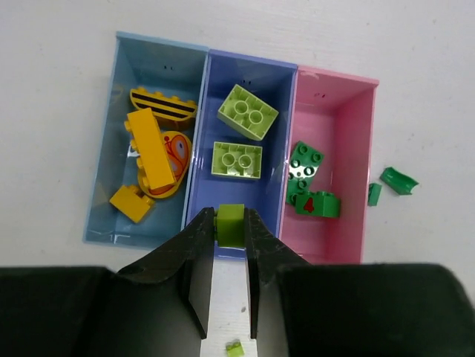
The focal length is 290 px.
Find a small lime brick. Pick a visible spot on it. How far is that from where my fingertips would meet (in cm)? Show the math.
Where the fingertips would meet: at (228, 214), depth ~ 14.9 cm
Small lime brick: at (231, 225), depth ~ 13.2 cm
Forward = object depth - fingertip depth = 13.2 - 14.9 = -1.7 cm
Right of the fingertips ~ 0.2 cm
Down from the fingertips ~ 0.3 cm
Distance = sqrt(forward**2 + right**2 + down**2) = sqrt((-1.7)**2 + 0.2**2 + 0.3**2) = 1.7 cm
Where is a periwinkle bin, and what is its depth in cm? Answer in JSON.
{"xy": [276, 159], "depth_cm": 26.1}
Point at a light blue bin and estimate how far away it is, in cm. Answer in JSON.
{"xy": [111, 165], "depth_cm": 25.1}
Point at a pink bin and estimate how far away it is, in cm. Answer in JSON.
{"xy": [345, 134], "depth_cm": 29.5}
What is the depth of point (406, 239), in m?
0.323
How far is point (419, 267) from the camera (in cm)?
3.3
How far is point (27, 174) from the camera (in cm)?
28.2
